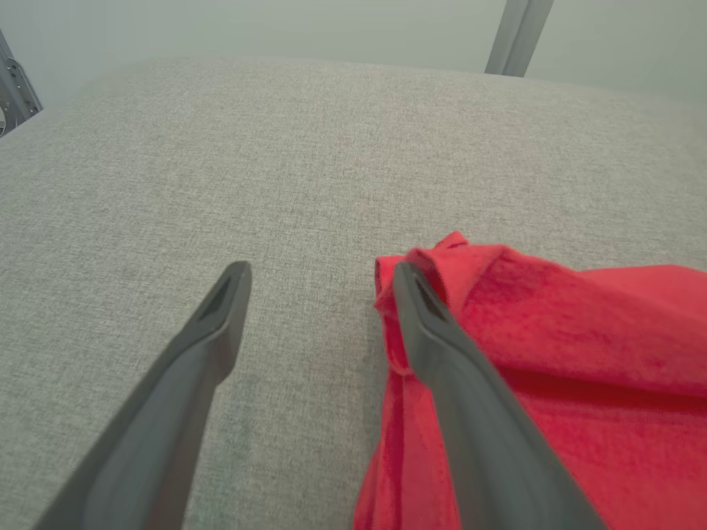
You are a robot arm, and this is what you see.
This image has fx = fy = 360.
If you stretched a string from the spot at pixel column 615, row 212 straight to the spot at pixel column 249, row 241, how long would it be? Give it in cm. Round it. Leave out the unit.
20
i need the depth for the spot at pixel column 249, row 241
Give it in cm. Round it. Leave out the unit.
18
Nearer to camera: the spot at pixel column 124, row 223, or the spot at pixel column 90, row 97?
spot at pixel column 124, row 223
